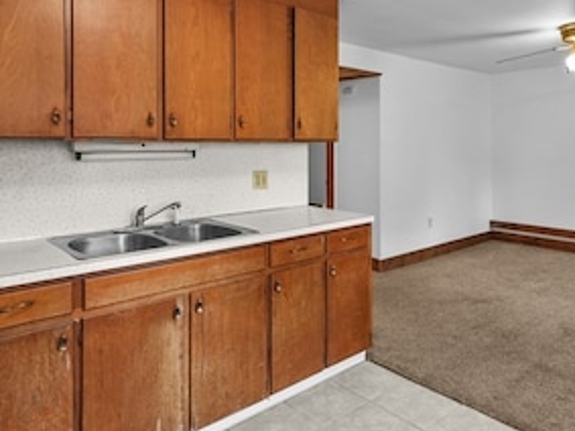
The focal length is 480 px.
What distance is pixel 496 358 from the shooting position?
126 inches

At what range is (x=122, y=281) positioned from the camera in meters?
2.11

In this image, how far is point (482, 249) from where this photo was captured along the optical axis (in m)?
6.18

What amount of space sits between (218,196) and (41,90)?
122 cm

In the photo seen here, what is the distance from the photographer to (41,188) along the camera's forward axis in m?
2.45

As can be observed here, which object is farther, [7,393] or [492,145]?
[492,145]

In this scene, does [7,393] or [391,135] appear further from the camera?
[391,135]

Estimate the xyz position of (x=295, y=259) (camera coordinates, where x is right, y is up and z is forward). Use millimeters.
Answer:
(62, -214, 2727)

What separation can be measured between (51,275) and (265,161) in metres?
1.64

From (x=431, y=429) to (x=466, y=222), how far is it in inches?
168

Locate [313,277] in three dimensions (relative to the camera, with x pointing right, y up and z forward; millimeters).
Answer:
(170, -327, 2840)

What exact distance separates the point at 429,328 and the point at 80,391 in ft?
8.21

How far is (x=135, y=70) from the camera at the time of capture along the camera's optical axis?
2.35 m

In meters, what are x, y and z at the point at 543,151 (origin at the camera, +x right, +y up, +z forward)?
(3.39, 0.87, 6.05)

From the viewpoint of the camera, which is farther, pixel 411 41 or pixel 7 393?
pixel 411 41

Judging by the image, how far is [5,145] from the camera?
91.5 inches

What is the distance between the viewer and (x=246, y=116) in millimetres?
2800

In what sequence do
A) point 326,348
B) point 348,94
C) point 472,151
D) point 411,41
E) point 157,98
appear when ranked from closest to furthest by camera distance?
point 157,98 < point 326,348 < point 411,41 < point 348,94 < point 472,151

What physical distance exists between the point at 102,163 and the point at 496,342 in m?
2.82

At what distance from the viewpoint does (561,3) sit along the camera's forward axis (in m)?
3.14

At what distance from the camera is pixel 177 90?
2.51 meters

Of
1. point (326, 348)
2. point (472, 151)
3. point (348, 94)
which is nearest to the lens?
point (326, 348)

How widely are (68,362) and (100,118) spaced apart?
1.04 m
